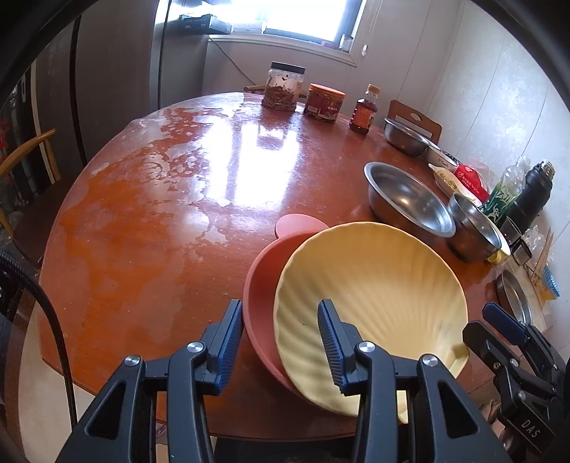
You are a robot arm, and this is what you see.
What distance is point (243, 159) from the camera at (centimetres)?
27.9 cm
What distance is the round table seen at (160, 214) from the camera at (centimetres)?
18.4 cm
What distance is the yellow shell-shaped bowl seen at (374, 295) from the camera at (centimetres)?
15.8 cm
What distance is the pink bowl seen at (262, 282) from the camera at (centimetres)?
14.2 cm
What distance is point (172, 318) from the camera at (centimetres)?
12.9 cm
